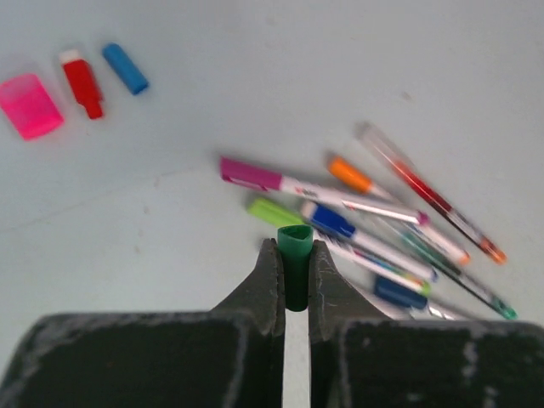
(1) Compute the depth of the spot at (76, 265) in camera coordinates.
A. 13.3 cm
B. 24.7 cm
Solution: B. 24.7 cm
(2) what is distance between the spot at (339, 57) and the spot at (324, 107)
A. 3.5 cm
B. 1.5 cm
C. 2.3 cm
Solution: A. 3.5 cm
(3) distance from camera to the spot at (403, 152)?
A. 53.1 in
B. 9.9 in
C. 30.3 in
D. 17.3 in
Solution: B. 9.9 in
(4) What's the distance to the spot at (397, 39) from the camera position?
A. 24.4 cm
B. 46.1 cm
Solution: A. 24.4 cm
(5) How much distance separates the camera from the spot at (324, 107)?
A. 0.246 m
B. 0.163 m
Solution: A. 0.246 m
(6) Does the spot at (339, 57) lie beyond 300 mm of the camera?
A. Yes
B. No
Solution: B. No
